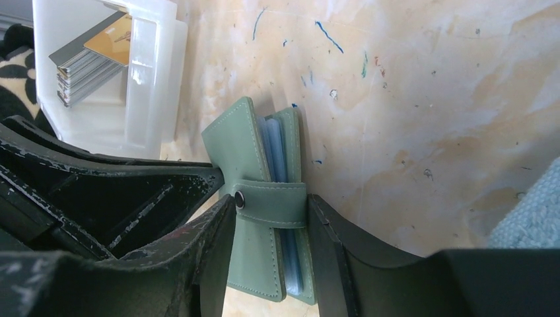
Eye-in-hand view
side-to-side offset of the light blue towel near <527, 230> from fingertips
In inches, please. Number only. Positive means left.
-2.8

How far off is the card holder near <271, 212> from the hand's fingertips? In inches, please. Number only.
0.4

